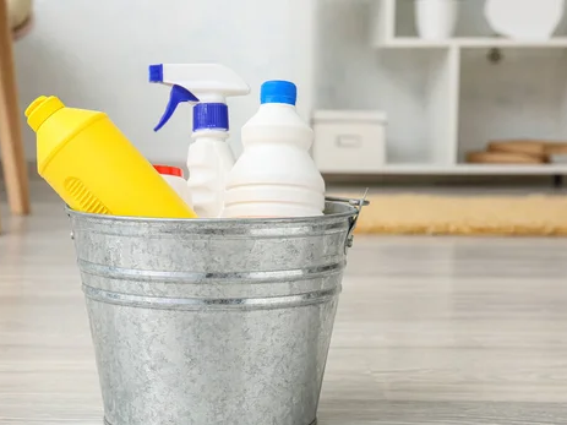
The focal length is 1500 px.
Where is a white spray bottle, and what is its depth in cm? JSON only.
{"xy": [205, 126], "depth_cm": 154.5}
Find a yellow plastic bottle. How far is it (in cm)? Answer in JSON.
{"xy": [98, 164], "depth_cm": 142.3}
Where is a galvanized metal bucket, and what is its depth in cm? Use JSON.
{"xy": [213, 322], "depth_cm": 142.7}
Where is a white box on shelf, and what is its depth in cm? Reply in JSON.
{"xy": [348, 140], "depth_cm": 468.4}
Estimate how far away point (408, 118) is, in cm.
521.4
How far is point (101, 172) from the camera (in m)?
1.427
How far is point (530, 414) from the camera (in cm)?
156.9
